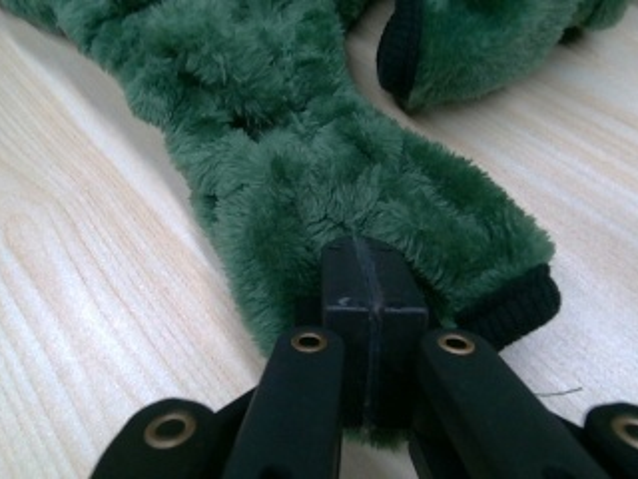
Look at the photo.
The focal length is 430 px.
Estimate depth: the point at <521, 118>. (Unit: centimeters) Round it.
Approximately 13 centimeters
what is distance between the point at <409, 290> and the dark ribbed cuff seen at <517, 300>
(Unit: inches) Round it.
Approximately 1 inch
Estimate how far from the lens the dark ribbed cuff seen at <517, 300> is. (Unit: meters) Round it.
Approximately 0.08 meters
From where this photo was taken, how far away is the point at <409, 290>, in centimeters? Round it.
Approximately 8 centimeters
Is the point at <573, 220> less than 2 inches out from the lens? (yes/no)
No
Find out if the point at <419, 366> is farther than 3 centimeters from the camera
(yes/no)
Yes
